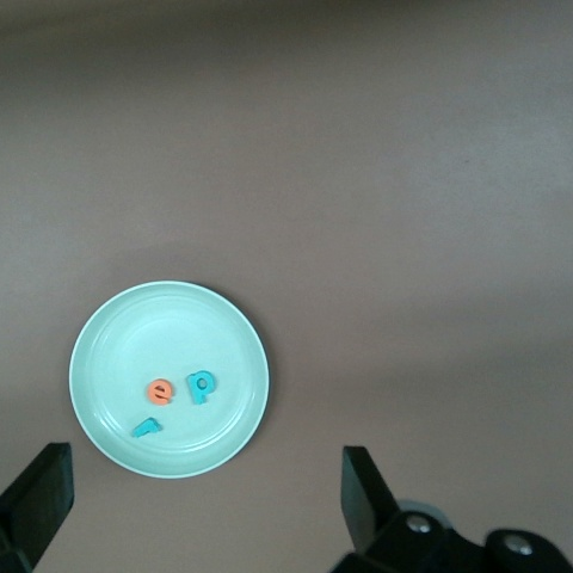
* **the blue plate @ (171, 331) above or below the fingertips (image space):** above
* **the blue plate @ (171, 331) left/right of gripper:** left
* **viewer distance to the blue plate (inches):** 18.7
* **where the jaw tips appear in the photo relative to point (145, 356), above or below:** below
